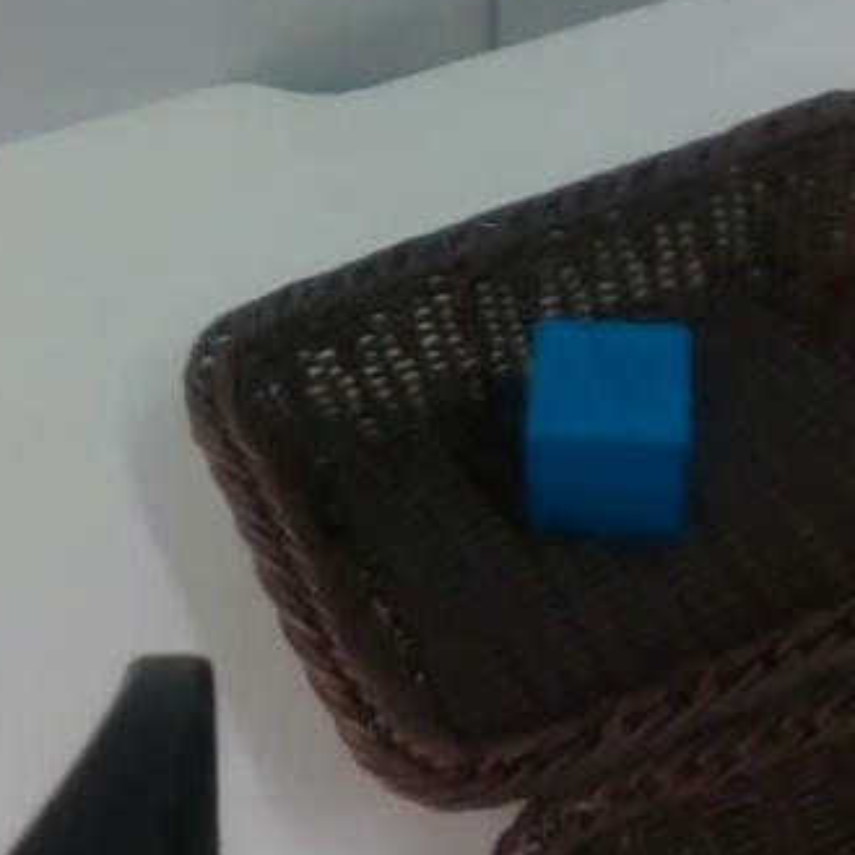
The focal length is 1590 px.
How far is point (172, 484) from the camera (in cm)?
57.8
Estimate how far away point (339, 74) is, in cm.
73.8
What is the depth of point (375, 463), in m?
0.556
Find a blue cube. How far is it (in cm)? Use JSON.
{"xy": [606, 427], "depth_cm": 49.0}
